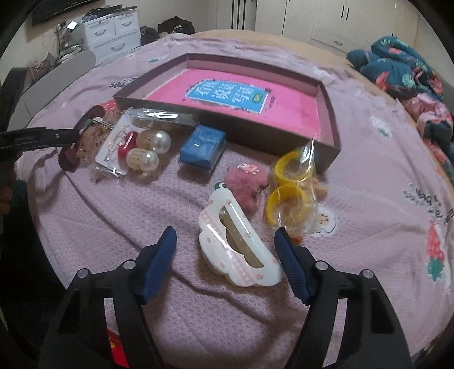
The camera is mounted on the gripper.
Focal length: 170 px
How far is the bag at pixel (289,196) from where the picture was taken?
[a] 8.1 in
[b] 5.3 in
b
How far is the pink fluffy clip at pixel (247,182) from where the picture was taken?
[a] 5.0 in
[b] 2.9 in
a
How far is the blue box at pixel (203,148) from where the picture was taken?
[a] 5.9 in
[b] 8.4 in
a
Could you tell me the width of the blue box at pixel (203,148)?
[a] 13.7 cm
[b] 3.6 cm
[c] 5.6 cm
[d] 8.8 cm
b
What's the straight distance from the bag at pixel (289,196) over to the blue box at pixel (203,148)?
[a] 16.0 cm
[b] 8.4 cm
b
